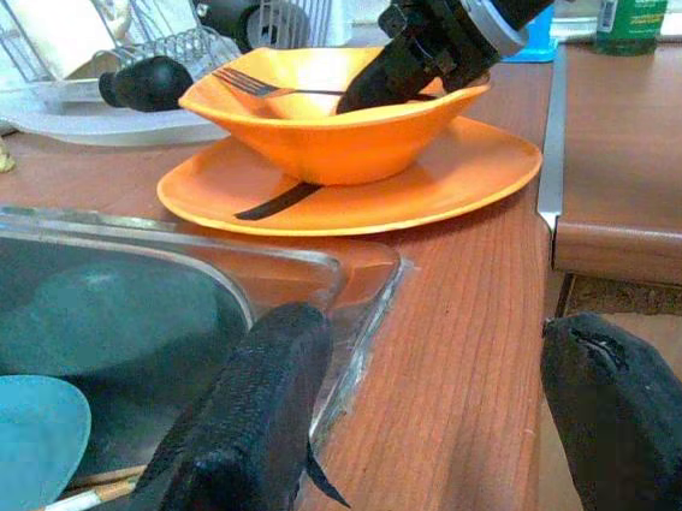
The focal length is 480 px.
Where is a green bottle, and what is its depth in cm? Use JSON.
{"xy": [629, 24], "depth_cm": 55.9}
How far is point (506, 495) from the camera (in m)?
0.146
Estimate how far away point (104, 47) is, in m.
0.463
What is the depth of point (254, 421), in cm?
6.3
